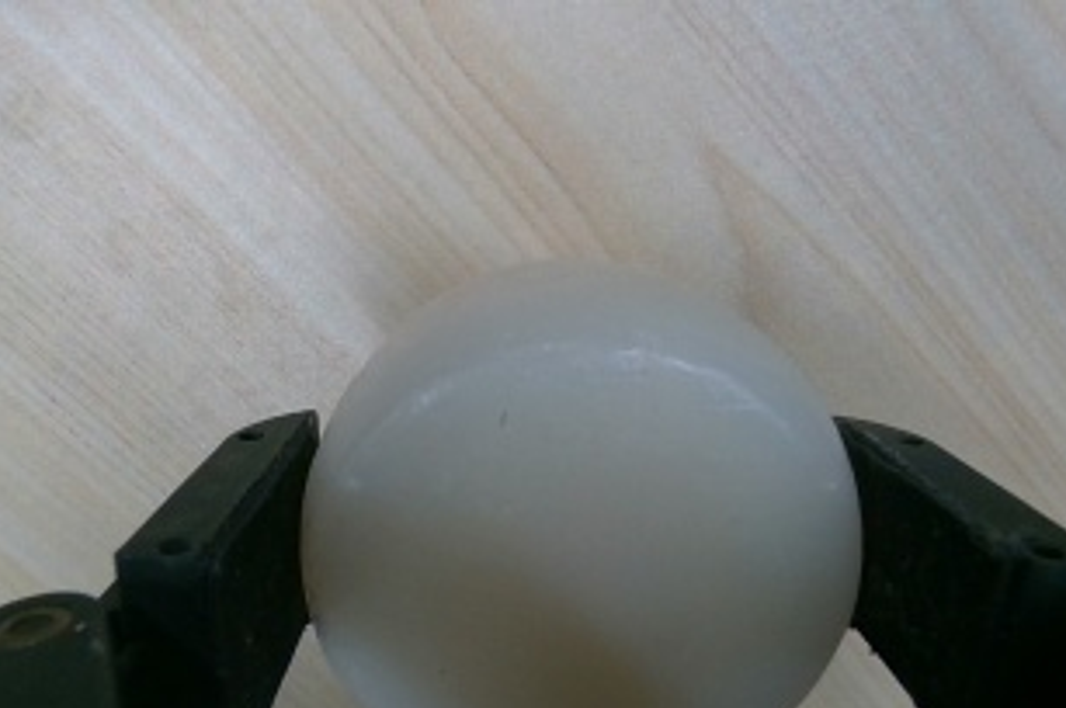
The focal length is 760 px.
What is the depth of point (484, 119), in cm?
12.5
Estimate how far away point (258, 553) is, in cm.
7.6
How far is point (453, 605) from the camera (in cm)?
7.7
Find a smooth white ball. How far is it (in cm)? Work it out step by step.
Location: (581, 518)
Edges: (303, 531), (859, 531)
Size in the image = 859 - 303 = 556 px
Real size ≈ 5.9 cm
Depth = focal length × real size / size in the image = 760 × 5.9 / 556 = 8.1 cm
